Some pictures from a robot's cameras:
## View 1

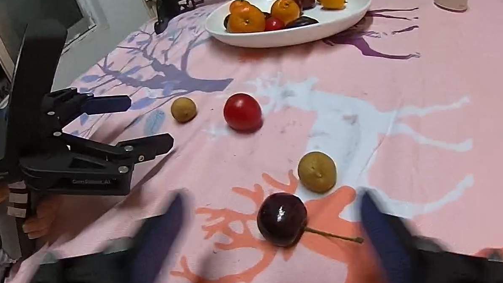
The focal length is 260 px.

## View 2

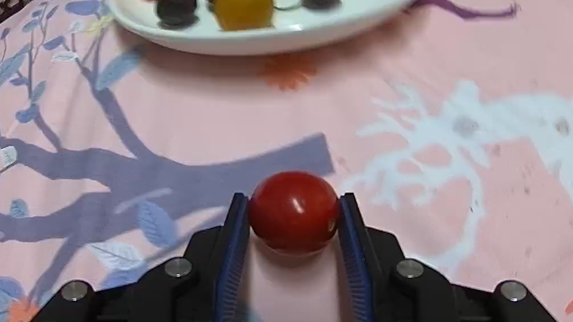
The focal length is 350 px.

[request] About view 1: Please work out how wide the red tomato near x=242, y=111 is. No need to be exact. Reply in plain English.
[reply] 3 cm
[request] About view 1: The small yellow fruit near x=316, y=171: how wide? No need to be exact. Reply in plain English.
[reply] Just about 3 cm.
